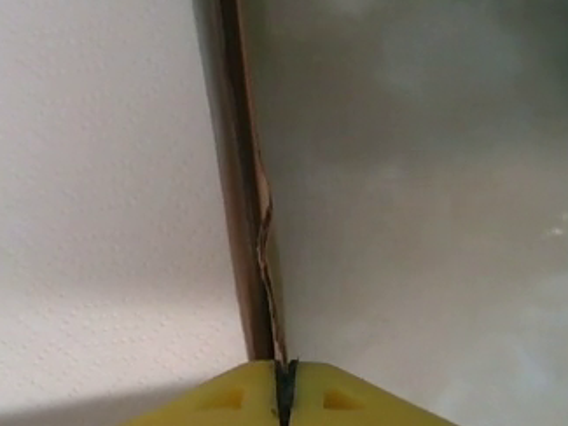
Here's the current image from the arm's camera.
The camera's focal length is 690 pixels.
Query: Find out if pixel (x=297, y=79) is farther than 20 cm from the camera
Return a boolean.
Result: false
Query: Please estimate how far pixel (x=474, y=285) lies from pixel (x=98, y=6). In cm, please. Leave out the unit.
Result: 9.6
Query: How far off is pixel (x=144, y=219) from whoever took this picture, in cm? Leave out the unit.
Result: 14.5
Query: how far away is pixel (x=483, y=262) from the camera in this shot
In cm, please. Leave out the unit.
Result: 14.2
Query: what depth is pixel (x=2, y=98) at
In cm, please. Leave out the unit.
Result: 14.2
Query: Estimate, in the real 3D scene, the distance from pixel (x=297, y=79) to pixel (x=512, y=281). In cm, please. Leave out the unit.
Result: 6.0
Query: Pixel (x=474, y=285) is how far from the camera, in cm? Leave out the unit.
Result: 14.3
